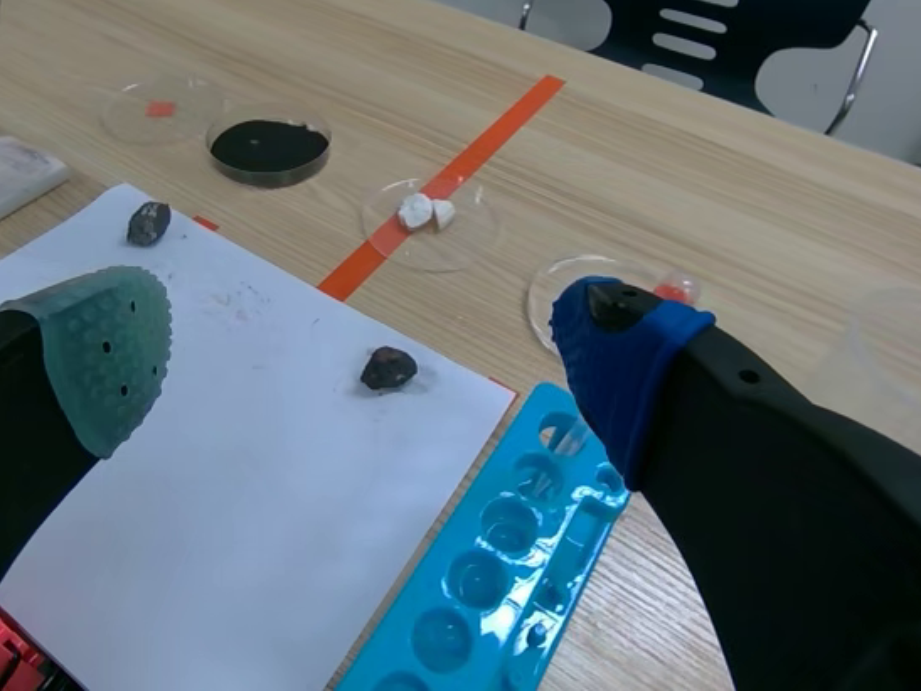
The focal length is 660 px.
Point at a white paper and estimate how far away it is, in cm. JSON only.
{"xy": [224, 555], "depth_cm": 27.8}
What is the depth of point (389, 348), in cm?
33.9
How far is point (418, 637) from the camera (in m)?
0.227
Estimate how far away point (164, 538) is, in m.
0.280
